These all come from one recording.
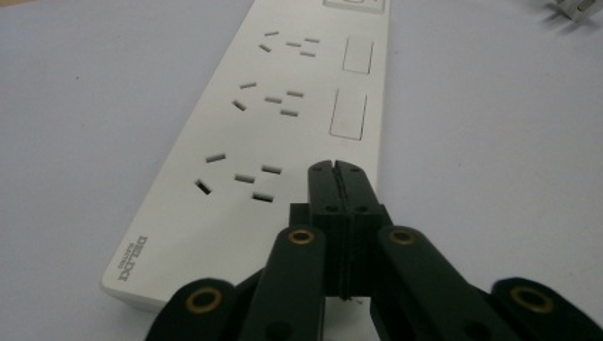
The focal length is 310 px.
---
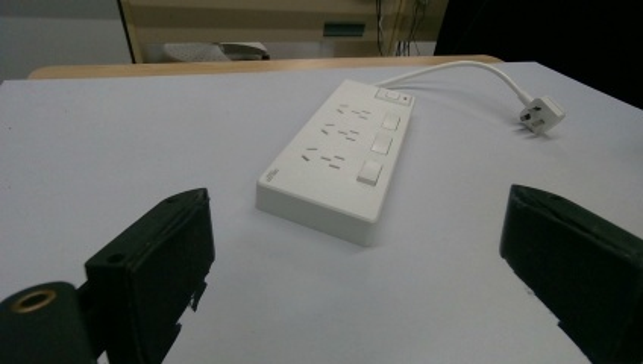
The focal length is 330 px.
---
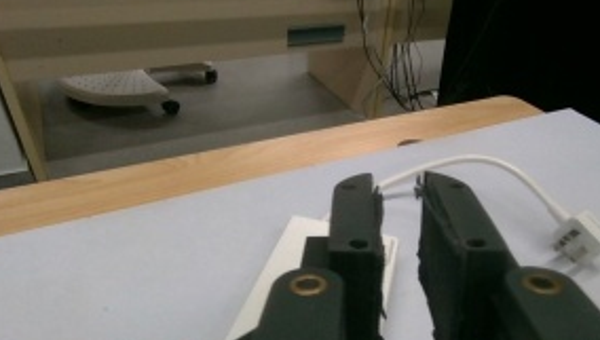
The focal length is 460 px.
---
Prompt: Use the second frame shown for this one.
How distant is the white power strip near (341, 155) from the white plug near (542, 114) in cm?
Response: Somewhere around 26.7cm.

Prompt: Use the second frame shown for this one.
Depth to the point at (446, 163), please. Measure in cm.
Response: 31.6cm, roughly.

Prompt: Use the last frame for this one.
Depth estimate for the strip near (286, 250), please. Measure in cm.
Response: Looks like 32.3cm.

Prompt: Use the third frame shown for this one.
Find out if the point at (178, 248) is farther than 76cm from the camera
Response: No.

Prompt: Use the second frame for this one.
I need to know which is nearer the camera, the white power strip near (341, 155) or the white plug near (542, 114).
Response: The white power strip, I think.

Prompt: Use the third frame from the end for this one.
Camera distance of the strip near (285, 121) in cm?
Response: It's 13.7cm away.

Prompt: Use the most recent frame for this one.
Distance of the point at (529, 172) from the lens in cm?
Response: Estimated at 46.1cm.

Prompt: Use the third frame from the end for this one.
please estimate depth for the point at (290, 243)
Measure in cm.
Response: I'd say 7.0cm.

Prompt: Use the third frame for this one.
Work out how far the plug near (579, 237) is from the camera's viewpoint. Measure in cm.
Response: Roughly 33.7cm from the viewpoint.

